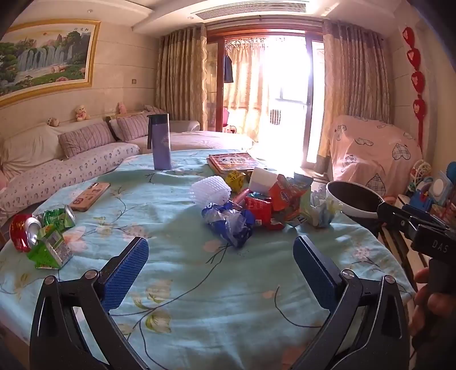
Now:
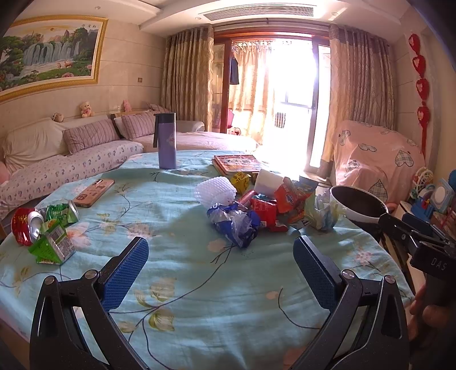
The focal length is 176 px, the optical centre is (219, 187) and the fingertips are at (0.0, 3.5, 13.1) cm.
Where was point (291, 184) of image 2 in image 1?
[285, 181]
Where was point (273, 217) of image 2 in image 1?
[268, 215]
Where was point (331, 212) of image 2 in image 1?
[327, 208]
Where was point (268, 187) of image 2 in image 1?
[262, 185]
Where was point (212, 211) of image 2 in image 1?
[206, 211]
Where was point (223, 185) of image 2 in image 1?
[218, 185]
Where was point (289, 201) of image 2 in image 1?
[285, 198]
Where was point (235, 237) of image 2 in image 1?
[229, 236]
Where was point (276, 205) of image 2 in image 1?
[271, 203]
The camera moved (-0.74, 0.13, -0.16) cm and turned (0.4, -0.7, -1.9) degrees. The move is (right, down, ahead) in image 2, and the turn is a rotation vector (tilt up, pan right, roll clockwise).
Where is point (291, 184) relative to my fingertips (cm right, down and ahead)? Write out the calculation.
In image 1: (285, 181)
Lens distortion: small
Corrected for the turn = (285, 181) rotated by (-0.4, 0.7, 1.9) degrees = (288, 184)
Disparity in x = 288 − 291 = -3 px, too small to triangulate
Estimated depth ≈ 30.6 cm
Right of the camera ≈ 13.3 cm
Down from the camera ≈ -0.6 cm
Offset = (right, down, depth) − fingertips = (13.3, -0.6, 30.6) − (0.0, 3.5, 13.1) = (13.3, -4.1, 17.5) cm
Would the fingertips close on that exact spot? no
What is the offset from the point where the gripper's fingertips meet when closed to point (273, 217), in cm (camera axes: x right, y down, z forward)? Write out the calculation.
In image 1: (268, 215)
Lens distortion: small
Corrected for the turn = (268, 215) rotated by (-0.4, 0.7, 1.9) degrees = (269, 218)
Disparity in x = 269 − 273 = -4 px, too small to triangulate
Estimated depth ≈ 29.4 cm
Right of the camera ≈ 9.5 cm
Down from the camera ≈ 5.3 cm
Offset = (right, down, depth) − fingertips = (9.5, 5.3, 29.4) − (0.0, 3.5, 13.1) = (9.5, 1.8, 16.3) cm
Would the fingertips close on that exact spot? no
